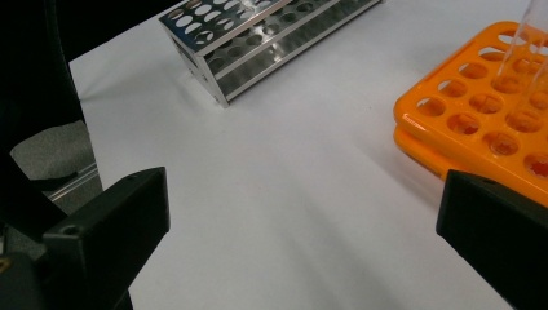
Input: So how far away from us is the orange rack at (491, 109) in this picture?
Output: 17.8cm
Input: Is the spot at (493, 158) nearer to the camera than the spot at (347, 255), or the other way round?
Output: The spot at (493, 158)
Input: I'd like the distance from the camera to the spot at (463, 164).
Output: 17.3cm
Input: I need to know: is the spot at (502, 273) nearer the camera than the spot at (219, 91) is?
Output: Yep
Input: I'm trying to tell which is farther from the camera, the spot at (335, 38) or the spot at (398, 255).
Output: The spot at (335, 38)
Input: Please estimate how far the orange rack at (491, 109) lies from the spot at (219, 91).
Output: 22.9cm
